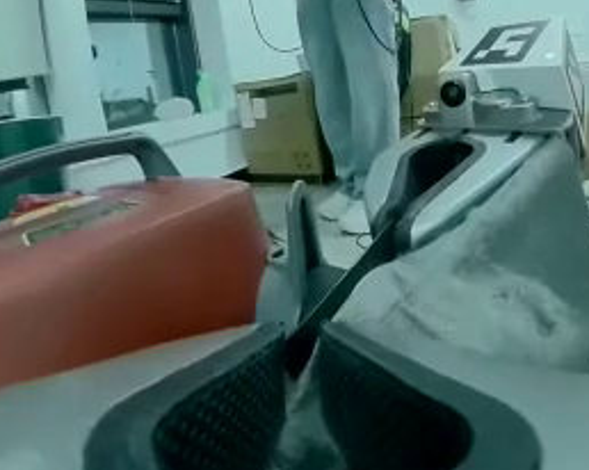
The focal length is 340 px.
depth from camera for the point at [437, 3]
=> I'd estimate 213.8 centimeters.
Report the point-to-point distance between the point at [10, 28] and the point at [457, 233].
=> That's roughly 161.5 centimeters.
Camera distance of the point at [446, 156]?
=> Roughly 20.2 centimeters.
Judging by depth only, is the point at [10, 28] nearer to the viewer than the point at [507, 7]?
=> yes
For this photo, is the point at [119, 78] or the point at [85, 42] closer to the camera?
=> The point at [85, 42] is in front.
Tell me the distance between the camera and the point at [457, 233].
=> Somewhere near 14.2 centimeters.
